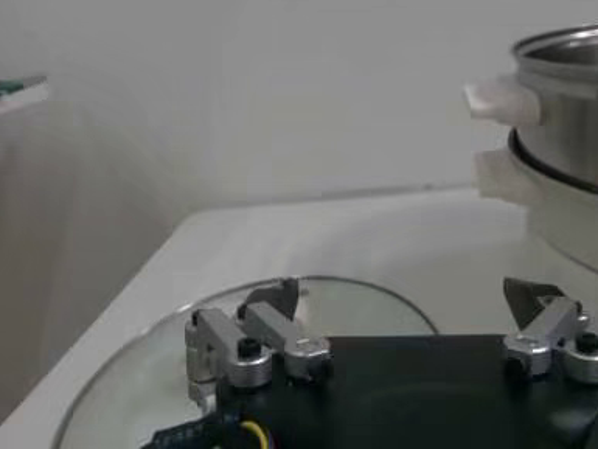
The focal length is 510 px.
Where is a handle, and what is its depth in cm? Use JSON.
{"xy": [504, 103], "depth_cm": 32.8}
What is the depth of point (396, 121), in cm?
68.3
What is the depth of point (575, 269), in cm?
32.9
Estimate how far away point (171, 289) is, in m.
0.535
